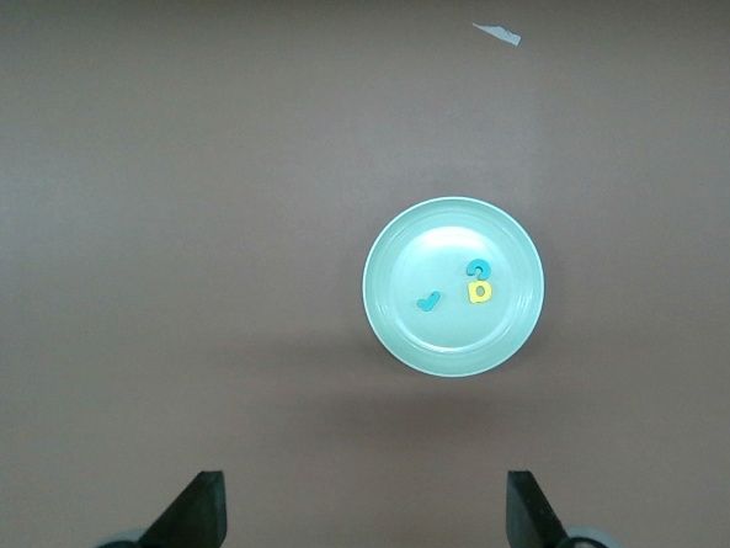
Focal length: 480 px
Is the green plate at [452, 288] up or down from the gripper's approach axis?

Go up.

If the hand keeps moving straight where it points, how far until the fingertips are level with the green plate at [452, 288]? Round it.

38 centimetres in the pointing direction.

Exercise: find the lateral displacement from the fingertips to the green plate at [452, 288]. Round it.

Maybe 7 centimetres to the right.

